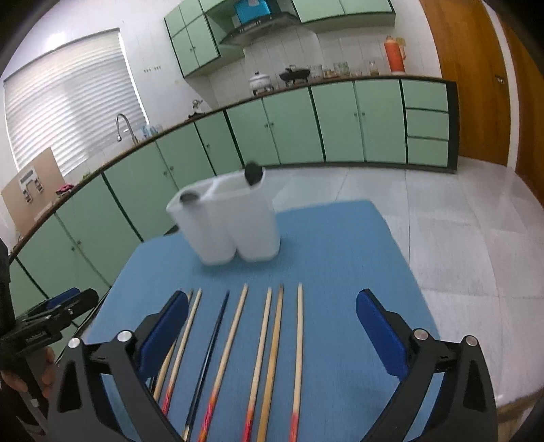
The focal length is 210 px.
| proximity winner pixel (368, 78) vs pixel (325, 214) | pixel (325, 214) |
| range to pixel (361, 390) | 0.14m |
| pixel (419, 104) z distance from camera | 1.03m |
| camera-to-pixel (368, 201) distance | 0.38m |
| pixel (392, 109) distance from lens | 1.18m |
